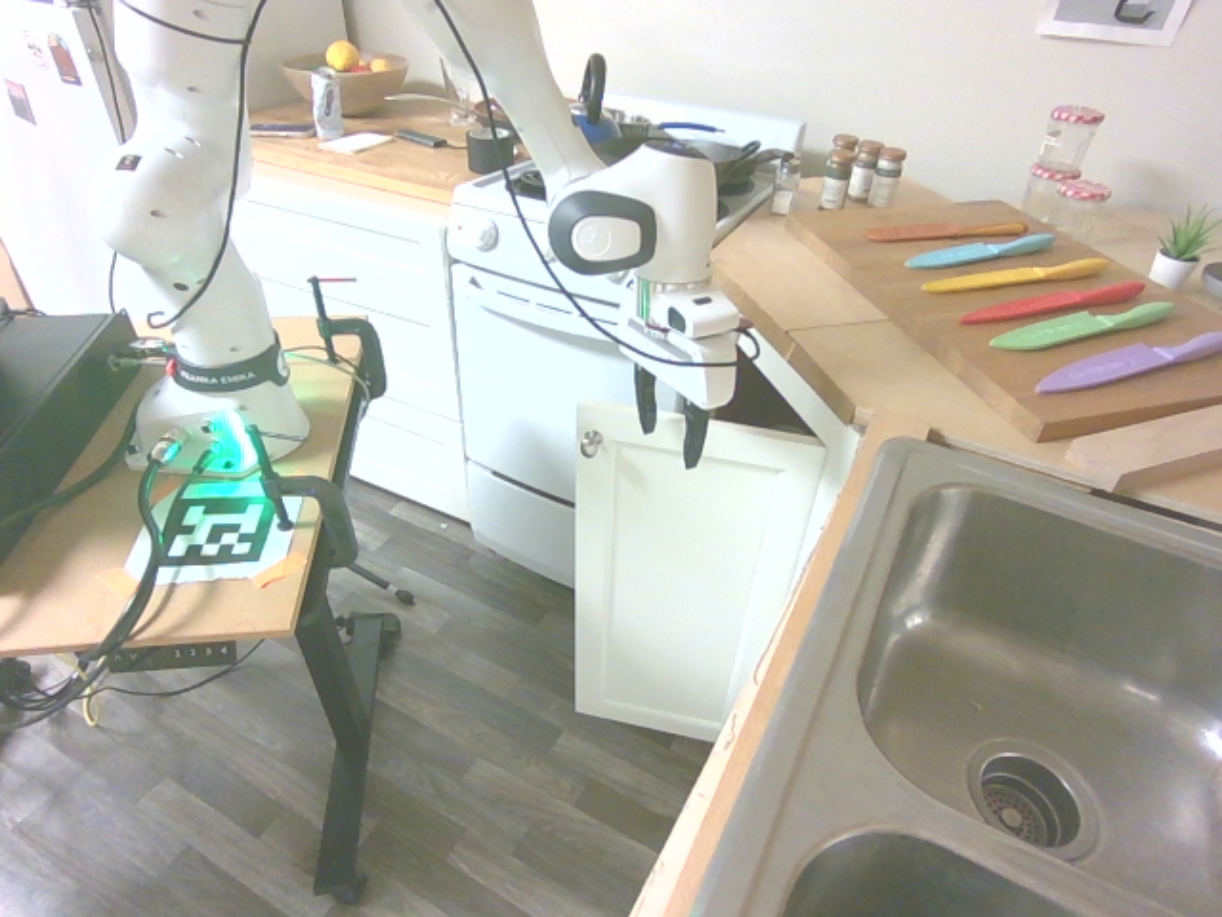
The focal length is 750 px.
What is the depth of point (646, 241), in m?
0.752
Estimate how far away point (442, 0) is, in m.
0.637
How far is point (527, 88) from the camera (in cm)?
77.1
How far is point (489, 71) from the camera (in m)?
0.703
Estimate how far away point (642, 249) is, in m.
0.755
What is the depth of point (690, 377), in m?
0.817
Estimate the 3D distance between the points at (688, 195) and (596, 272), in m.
0.118
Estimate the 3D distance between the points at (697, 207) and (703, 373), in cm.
16.6
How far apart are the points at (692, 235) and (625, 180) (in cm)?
8.6
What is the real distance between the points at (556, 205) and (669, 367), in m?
0.217
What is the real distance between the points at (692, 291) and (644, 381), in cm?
16.5
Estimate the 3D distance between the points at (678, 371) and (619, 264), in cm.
14.1
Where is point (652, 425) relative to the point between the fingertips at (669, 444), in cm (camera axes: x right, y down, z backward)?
-2.0, -2.5, -2.5
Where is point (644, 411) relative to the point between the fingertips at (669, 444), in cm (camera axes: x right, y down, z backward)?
-3.0, -4.1, -1.5
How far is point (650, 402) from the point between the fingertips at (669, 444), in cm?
5.8
